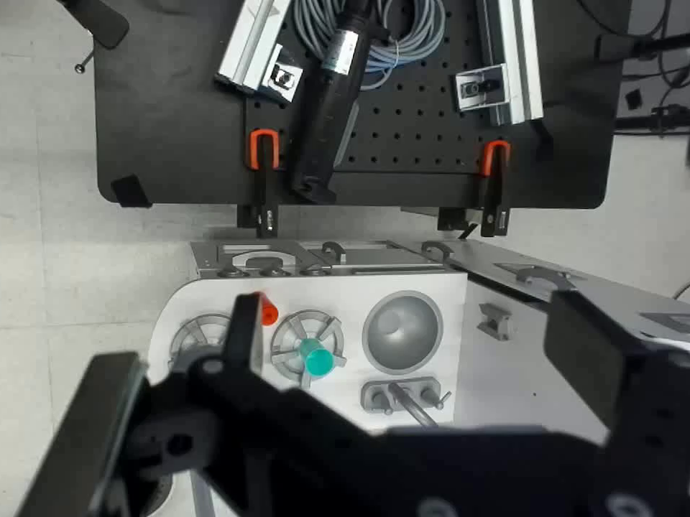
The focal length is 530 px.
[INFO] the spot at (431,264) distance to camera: 105.8 centimeters.
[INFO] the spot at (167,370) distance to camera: 87.5 centimeters.
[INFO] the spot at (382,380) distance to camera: 98.9 centimeters.
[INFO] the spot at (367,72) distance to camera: 57.2 centimeters.
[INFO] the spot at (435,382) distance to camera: 102.8 centimeters.
